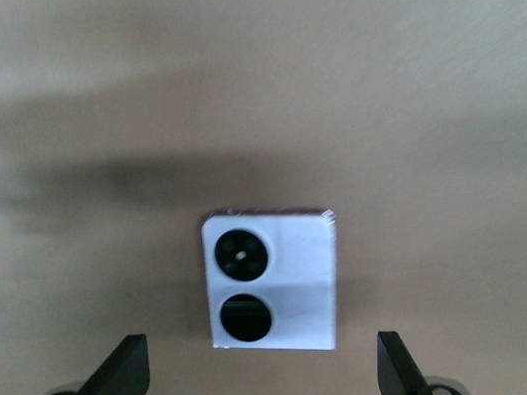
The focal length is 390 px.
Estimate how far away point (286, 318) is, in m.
0.223
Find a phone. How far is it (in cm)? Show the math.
Pixel: (270, 258)
Edges: (269, 210), (269, 348)
Size in pixels = 348 − 210 = 138 px
True size ≈ 8.2 cm
Distance from the camera = focal length × true size ÷ size in pixels = 390 × 8.2 ÷ 138 = 23.2 cm
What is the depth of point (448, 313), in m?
0.233
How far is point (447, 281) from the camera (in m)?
0.228
